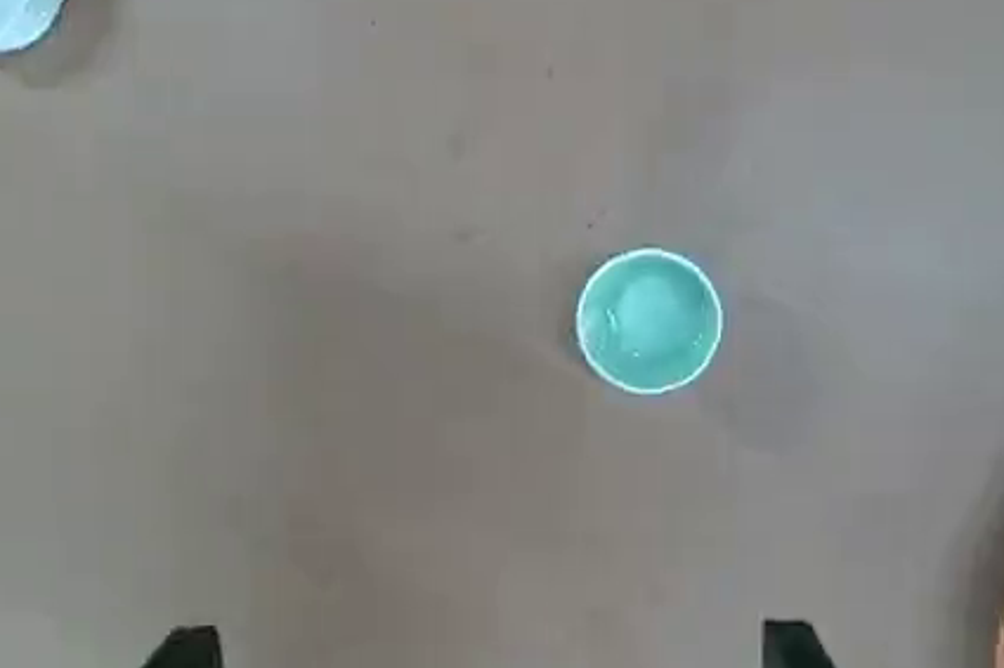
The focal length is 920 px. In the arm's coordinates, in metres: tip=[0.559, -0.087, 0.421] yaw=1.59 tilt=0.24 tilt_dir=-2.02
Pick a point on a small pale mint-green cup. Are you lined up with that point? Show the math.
Small pale mint-green cup: pixel (650, 310)
Going straight down, the gripper lands at: (684, 387)
Error right in the image: about -0.020 m
Error up in the image: about 0.048 m
Image right, in the arm's axes = (cos(yaw), sin(yaw)) = (cos(1.59), sin(1.59)) = (-0.019, 1.000)
Image up, in the arm's axes = (-sin(yaw), cos(yaw)) = (-1.000, -0.019)
Move = error right * image right + error up * image up = -0.020 * (-0.019, 1.000) + 0.048 * (-1.000, -0.019) = (-0.048, -0.021) m
New position = tip + move = (0.559, -0.087) + (-0.048, -0.021) = (0.511, -0.108) m
Length of the move = sqrt((-0.048)^2 + (-0.021)^2) = 0.052 m
Lined up (within 0.02 m)? 0.052 >= 0.02, so no
